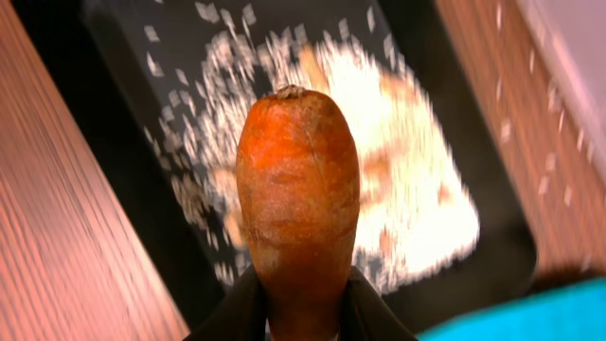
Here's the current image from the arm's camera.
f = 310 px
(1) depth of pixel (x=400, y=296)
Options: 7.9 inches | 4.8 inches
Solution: 7.9 inches
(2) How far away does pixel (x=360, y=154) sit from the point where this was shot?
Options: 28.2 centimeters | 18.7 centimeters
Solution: 18.7 centimeters
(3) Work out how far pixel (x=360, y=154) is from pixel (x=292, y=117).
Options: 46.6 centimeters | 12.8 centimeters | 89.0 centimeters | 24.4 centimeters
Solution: 12.8 centimeters
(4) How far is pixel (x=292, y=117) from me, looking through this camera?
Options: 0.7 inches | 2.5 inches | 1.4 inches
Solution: 2.5 inches
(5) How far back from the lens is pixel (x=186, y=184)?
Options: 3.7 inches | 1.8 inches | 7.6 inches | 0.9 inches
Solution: 7.6 inches
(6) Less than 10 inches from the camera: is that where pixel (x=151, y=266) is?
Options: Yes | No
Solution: Yes
